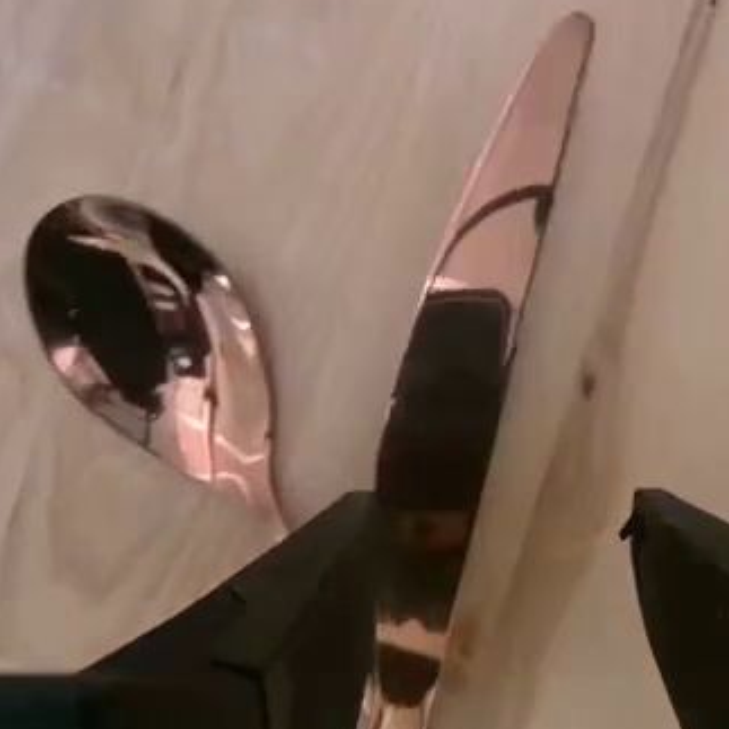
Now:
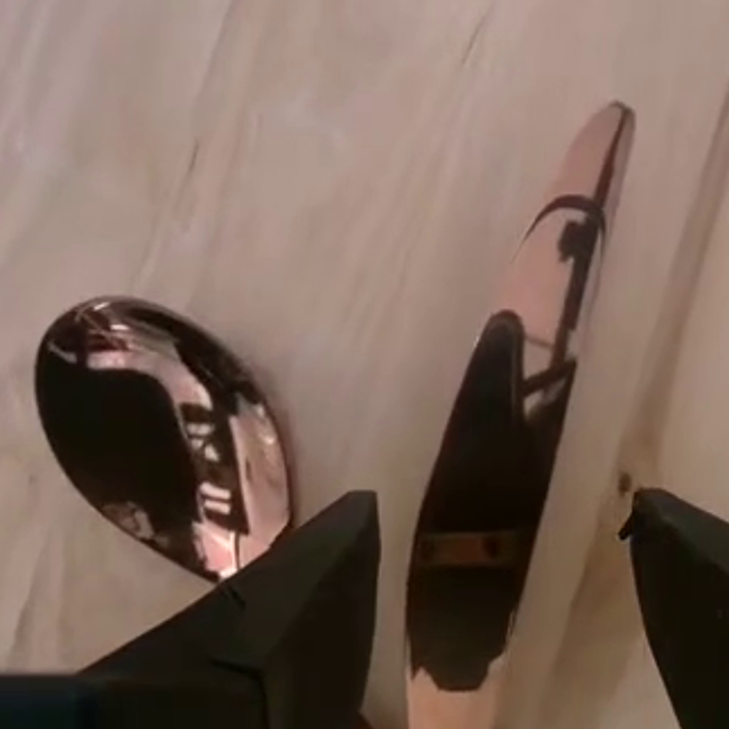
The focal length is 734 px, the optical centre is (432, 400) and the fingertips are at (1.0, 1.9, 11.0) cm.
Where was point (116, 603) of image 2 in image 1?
[103, 495]
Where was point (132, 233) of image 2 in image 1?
[118, 146]
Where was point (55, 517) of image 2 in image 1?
[45, 410]
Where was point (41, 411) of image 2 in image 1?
[30, 305]
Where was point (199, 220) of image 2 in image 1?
[183, 133]
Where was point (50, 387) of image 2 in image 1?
[39, 281]
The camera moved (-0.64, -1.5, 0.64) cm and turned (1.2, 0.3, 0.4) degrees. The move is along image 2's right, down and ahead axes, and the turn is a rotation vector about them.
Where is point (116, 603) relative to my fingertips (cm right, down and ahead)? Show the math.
Same point in image 1: (103, 495)
Lens distortion: small
With the camera's turn undone = (103, 495) rotated by (-1.2, -0.3, -0.4) degrees = (98, 513)
Shift in y = 513 - 603 = -90 px
Pixels from centre = 513 - 400 = 113 px
Depth = (focal length × move down - pixels from centre × move ahead) / shift = (734 × (-1.5) - 113 × 0.64) / (-90) = (-1101 - 72.32) / (-90) = -1173.32 / (-90) = 13.0 cm
Right of the camera = (x - centre x) × depth / focal length = (116 - 432) × 13.0 / 734 = -5.6 cm
Down from the camera = (y - centre y) × depth / focal length = (603 - 400) × 13.0 / 734 = 3.6 cm
Offset = (right, down, depth) - fingertips = (-5.6, 3.6, 13.0) - (1.0, 1.9, 11.0) = (-6.6, 1.7, 2.0) cm
Between the fingers? no
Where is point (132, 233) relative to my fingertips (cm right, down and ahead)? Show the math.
Same point in image 1: (118, 146)
Lens distortion: small
With the camera's turn undone = (118, 146) rotated by (-1.2, -0.3, -0.4) degrees = (114, 165)
Shift in y = 165 - 233 = -68 px
Pixels from centre = 165 - 400 = -235 px
Depth = (focal length × move down - pixels from centre × move ahead) / shift = (734 × (-1.5) - (-235) × 0.64) / (-68) = (-1101 - (-150.4)) / (-68) = -950.6 / (-68) = 14.0 cm
Right of the camera = (x - centre x) × depth / focal length = (132 - 432) × 14.0 / 734 = -5.7 cm
Down from the camera = (y - centre y) × depth / focal length = (233 - 400) × 14.0 / 734 = -3.2 cm
Offset = (right, down, depth) - fingertips = (-5.7, -3.2, 14.0) - (1.0, 1.9, 11.0) = (-6.7, -5.1, 3.0) cm
Between the fingers? no
